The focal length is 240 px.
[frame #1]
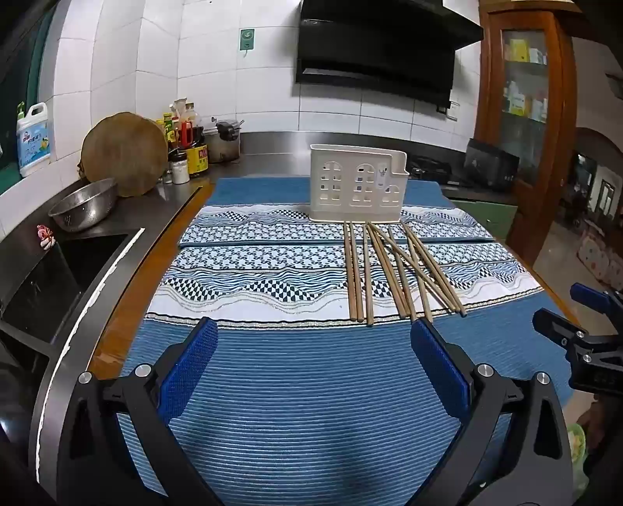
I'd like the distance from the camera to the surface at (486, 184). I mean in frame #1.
98.7 centimetres

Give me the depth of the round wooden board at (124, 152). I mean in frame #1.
55.6 centimetres

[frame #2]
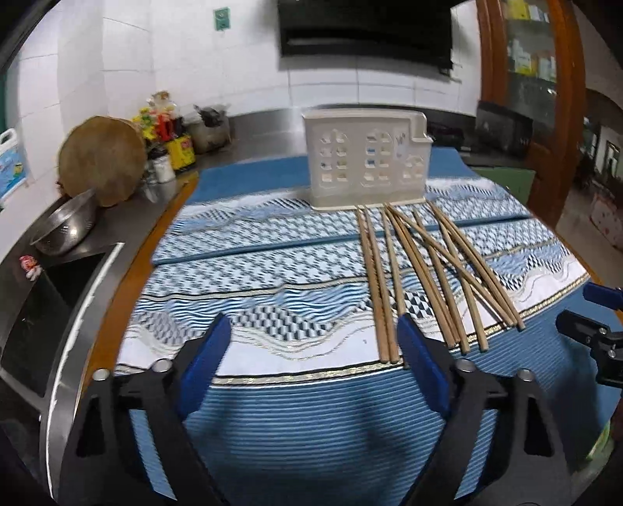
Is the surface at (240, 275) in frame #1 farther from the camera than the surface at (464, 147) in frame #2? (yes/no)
no

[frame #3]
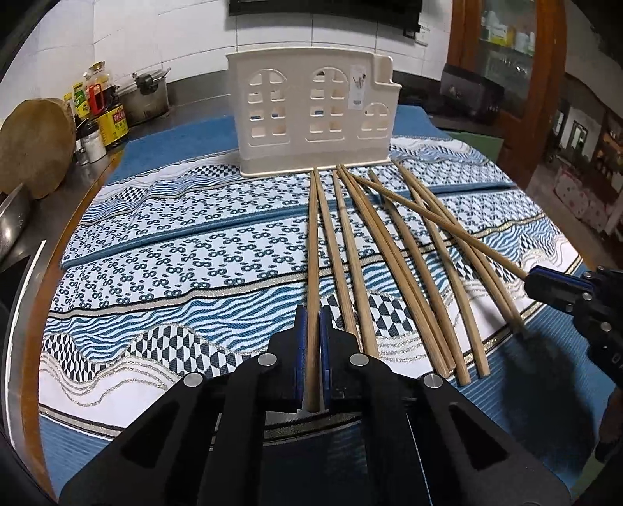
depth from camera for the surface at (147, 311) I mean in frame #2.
22.4 centimetres

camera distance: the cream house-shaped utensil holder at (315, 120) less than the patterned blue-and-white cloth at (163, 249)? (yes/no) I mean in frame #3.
no

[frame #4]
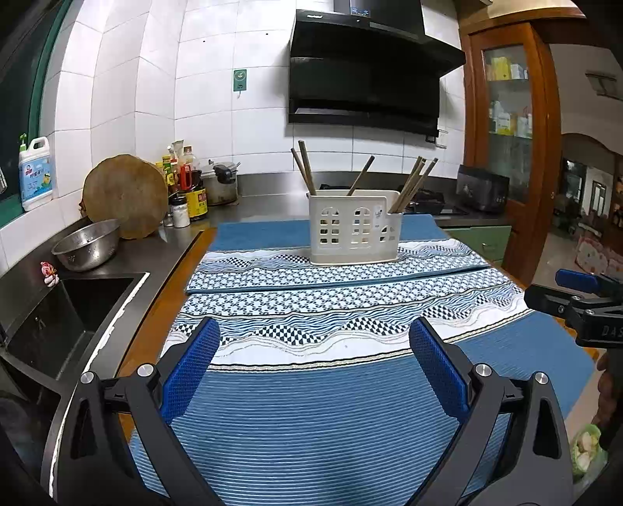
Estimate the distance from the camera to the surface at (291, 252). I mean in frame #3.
18.5 centimetres

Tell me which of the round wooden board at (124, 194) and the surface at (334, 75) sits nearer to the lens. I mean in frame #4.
the round wooden board at (124, 194)

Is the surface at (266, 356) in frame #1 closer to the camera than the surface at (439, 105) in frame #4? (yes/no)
yes

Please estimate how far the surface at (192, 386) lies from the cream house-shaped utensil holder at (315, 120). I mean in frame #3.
24.8 centimetres

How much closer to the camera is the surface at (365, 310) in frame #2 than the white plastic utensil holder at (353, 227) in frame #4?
24.3 centimetres

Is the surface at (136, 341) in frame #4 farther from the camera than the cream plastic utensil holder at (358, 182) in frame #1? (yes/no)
no

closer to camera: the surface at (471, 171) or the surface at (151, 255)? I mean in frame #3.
the surface at (151, 255)

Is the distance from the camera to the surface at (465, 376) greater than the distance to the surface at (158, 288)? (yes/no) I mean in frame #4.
no

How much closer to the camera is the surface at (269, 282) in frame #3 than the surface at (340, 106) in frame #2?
83.8 centimetres

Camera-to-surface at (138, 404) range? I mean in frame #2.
5.1 centimetres

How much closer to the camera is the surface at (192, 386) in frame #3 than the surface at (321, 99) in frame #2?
92.2 centimetres

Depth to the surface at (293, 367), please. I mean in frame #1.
21.7 centimetres

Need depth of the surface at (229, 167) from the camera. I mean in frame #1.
92.3 centimetres

